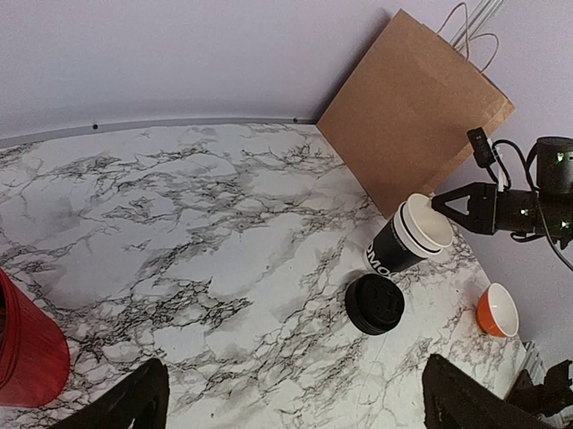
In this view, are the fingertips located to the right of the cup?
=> Nope
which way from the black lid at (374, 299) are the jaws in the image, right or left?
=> Left
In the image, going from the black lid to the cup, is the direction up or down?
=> Up
